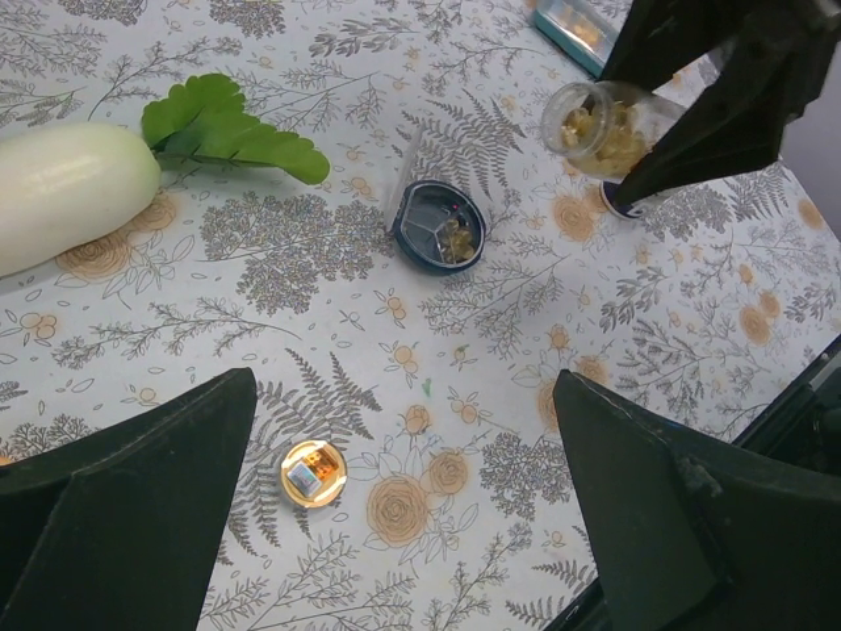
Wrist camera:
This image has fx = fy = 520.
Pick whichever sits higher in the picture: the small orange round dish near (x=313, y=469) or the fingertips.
the fingertips
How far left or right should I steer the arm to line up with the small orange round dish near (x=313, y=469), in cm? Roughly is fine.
5 centimeters left
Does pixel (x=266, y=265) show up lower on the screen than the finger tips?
no
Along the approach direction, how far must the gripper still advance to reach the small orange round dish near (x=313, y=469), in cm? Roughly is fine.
4 centimeters
